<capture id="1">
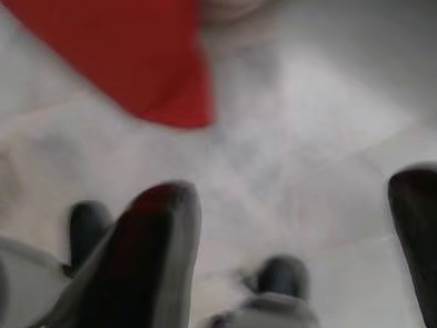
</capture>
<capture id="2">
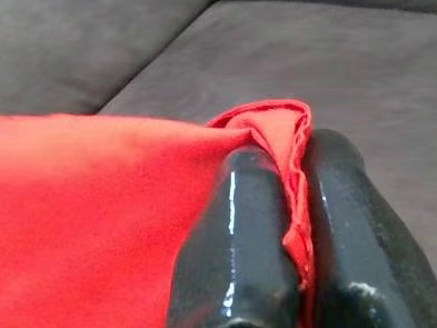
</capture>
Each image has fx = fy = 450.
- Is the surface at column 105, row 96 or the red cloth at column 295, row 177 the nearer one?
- the red cloth at column 295, row 177
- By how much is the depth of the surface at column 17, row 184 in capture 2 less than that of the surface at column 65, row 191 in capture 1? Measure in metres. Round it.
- 0.57 m
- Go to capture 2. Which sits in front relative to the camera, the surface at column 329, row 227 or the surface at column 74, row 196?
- the surface at column 329, row 227
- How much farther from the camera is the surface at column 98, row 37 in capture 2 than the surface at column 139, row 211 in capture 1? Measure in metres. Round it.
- 0.53 m
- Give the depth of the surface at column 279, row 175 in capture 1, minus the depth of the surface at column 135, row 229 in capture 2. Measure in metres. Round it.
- 0.53 m
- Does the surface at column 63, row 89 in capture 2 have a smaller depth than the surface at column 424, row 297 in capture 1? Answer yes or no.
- no
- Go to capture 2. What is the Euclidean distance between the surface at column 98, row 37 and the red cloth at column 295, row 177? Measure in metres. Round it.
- 0.59 m
